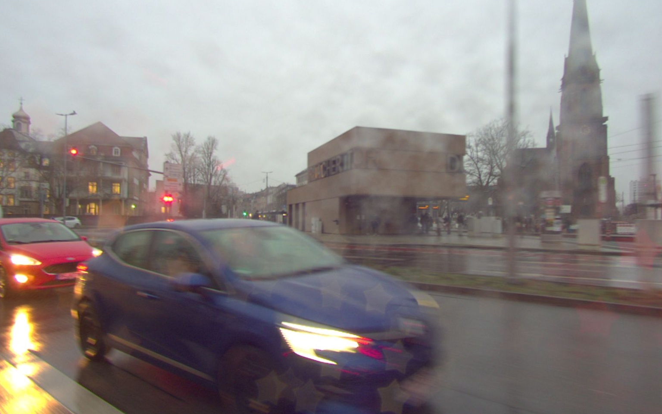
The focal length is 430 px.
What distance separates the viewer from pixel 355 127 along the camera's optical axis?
30.0 meters

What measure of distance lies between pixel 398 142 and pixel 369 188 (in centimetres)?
401

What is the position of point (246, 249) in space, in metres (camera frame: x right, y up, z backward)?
(-0.88, -0.43, -4.49)

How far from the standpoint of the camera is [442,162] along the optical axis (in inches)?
1263

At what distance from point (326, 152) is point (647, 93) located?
29776mm

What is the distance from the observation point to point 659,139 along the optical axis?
6938 mm

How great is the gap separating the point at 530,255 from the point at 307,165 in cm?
2836

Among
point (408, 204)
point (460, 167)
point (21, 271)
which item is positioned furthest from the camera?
point (408, 204)

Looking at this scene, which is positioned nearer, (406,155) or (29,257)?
(29,257)

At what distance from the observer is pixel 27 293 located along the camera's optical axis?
26.9 feet

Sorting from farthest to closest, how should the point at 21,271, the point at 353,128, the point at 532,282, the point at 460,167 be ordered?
the point at 460,167 → the point at 353,128 → the point at 532,282 → the point at 21,271

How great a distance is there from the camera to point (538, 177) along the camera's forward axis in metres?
76.8

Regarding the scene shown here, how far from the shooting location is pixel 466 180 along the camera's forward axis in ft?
107

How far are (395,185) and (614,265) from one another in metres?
18.8

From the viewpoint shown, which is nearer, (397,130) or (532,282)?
(532,282)

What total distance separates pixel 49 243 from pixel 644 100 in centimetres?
1108

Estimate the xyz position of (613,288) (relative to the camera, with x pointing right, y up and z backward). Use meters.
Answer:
(5.20, -1.46, -7.86)

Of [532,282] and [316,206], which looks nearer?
[532,282]

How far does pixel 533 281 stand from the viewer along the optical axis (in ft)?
28.6

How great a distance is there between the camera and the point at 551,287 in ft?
25.7

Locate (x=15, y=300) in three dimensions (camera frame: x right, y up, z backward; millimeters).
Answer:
(-5681, -1635, -7805)

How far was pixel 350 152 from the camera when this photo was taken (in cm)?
3096

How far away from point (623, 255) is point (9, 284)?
60.5ft
